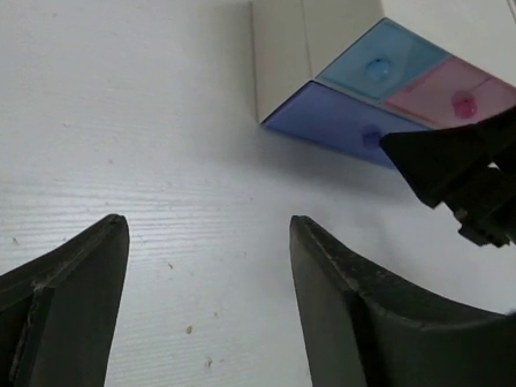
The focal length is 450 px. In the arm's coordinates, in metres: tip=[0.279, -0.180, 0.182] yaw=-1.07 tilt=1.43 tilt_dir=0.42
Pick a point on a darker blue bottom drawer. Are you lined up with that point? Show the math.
Darker blue bottom drawer: at (333, 122)
Going straight down, the gripper lands at: (79, 321)
Offset right in the image: about 0.193 m
Offset up in the image: about 0.193 m
Image right, in the arm's axes = (cos(yaw), sin(yaw)) = (cos(-1.07), sin(-1.07)) = (0.480, -0.877)
Image up, in the arm's axes = (-sin(yaw), cos(yaw)) = (0.877, 0.480)
Move = offset right * image right + offset up * image up = 0.193 * (0.480, -0.877) + 0.193 * (0.877, 0.480) = (0.262, -0.077) m
Target = tip + move = (0.279, -0.180) + (0.262, -0.077) = (0.541, -0.257) m
Distance to move = sqrt(0.262^2 + (-0.077)^2) = 0.273 m
Lined up (within 0.02 m)? 0.273 >= 0.02, so no
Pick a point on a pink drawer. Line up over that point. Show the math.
Pink drawer: at (453, 97)
Going straight down, the gripper lands at: (79, 321)
Offset right in the image: about 0.251 m
Offset up in the image: about 0.185 m
Image right, in the arm's axes = (cos(yaw), sin(yaw)) = (cos(-1.07), sin(-1.07)) = (0.480, -0.877)
Image up, in the arm's axes = (-sin(yaw), cos(yaw)) = (0.877, 0.480)
Move = offset right * image right + offset up * image up = 0.251 * (0.480, -0.877) + 0.185 * (0.877, 0.480) = (0.283, -0.131) m
Target = tip + move = (0.279, -0.180) + (0.283, -0.131) = (0.562, -0.311) m
Distance to move = sqrt(0.283^2 + (-0.131)^2) = 0.312 m
Already lined up (within 0.02 m)? 0.312 >= 0.02, so no
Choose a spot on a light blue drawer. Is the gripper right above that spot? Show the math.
Light blue drawer: at (378, 66)
Going straight down, the gripper lands at: (79, 321)
Offset right in the image: about 0.169 m
Offset up in the image: about 0.187 m
Image right, in the arm's axes = (cos(yaw), sin(yaw)) = (cos(-1.07), sin(-1.07)) = (0.480, -0.877)
Image up, in the arm's axes = (-sin(yaw), cos(yaw)) = (0.877, 0.480)
Move = offset right * image right + offset up * image up = 0.169 * (0.480, -0.877) + 0.187 * (0.877, 0.480) = (0.245, -0.058) m
Target = tip + move = (0.279, -0.180) + (0.245, -0.058) = (0.524, -0.238) m
Distance to move = sqrt(0.245^2 + (-0.058)^2) = 0.252 m
Lined up (within 0.02 m)? 0.252 >= 0.02, so no
